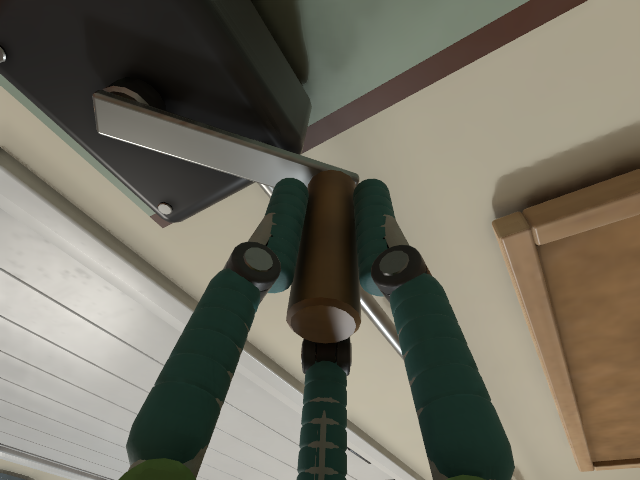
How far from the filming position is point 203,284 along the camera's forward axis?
1.164 ft

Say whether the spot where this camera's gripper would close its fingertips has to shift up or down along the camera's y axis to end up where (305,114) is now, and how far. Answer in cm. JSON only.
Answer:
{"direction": "up", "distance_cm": 6.4}

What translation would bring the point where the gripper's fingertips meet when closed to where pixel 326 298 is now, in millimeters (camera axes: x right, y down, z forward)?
(-2, 20, -38)

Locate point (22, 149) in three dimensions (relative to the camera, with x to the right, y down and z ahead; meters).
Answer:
(-0.227, -0.069, 0.260)

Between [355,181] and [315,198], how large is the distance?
26 millimetres

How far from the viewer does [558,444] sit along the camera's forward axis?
583mm

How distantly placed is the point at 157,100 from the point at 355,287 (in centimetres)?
11.5

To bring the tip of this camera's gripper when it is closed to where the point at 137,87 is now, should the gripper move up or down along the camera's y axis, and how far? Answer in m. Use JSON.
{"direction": "up", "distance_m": 0.057}

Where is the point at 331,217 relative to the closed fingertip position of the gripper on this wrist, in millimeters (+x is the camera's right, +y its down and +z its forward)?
(0, -4, -12)

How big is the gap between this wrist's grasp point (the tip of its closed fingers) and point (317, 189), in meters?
0.02

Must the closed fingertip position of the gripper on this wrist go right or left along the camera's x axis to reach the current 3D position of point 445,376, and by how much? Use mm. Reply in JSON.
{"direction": "right", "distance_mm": 19}

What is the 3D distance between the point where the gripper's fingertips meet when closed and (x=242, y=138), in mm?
52

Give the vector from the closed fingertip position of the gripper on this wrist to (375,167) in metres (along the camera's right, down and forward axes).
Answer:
(0.037, -0.049, 0.121)

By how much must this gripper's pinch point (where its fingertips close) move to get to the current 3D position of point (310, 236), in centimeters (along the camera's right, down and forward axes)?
(-0.7, 0.3, -1.7)

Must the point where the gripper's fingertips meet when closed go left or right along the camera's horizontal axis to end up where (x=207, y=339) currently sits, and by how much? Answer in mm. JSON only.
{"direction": "left", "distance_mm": 27}

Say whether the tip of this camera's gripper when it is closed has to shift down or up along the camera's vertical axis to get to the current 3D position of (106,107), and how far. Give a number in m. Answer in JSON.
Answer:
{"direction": "up", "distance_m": 0.047}

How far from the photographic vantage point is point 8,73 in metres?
0.14

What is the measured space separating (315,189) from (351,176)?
0.067 ft

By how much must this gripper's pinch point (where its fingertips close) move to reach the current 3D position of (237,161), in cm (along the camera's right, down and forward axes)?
(-3.9, -2.9, 1.4)

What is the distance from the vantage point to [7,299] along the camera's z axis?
0.40 metres
